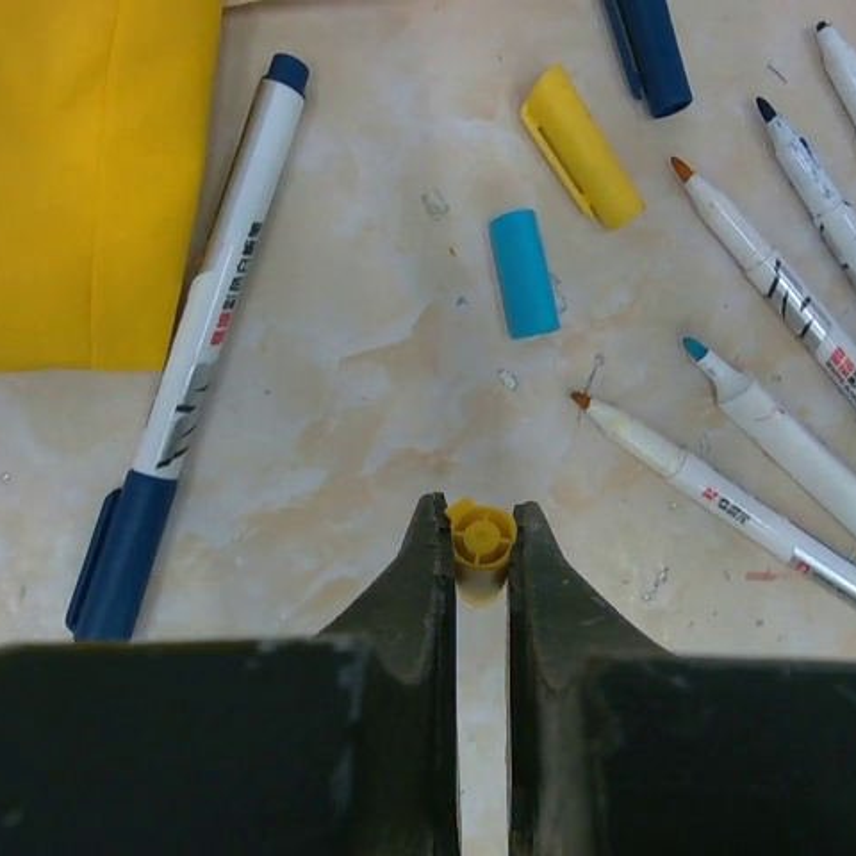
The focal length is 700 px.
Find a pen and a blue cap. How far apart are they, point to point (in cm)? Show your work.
Pen: pixel (692, 477), depth ≈ 18.1 cm
Blue cap: pixel (518, 248), depth ≈ 17.0 cm
Difference across the image ≈ 7.3 cm
Depth difference = 18.1 - 17.0 = 1.1 cm
Distance = sqrt(difference across the image^2 + depth difference^2) = sqrt(7.3^2 + 1.1^2) = 7.4 cm
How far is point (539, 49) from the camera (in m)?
0.18
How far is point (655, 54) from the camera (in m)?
0.17
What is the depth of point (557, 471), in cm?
18.3
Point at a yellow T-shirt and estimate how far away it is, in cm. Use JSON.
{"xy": [57, 111], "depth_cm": 13.7}
